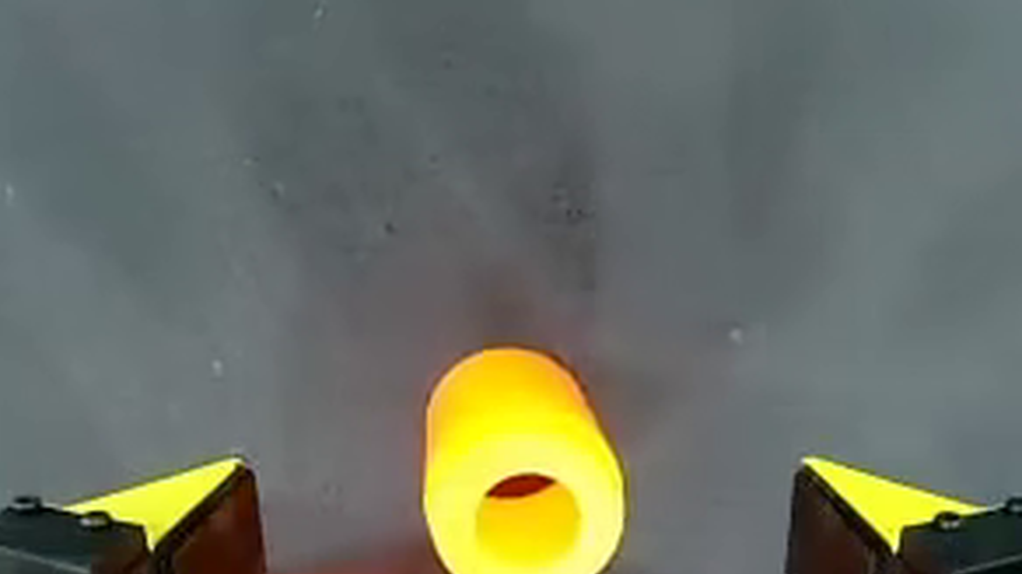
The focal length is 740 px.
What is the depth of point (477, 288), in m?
0.146
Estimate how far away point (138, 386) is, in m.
0.138
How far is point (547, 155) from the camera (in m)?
0.148
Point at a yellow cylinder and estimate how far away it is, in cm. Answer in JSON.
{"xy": [519, 467], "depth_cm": 9.3}
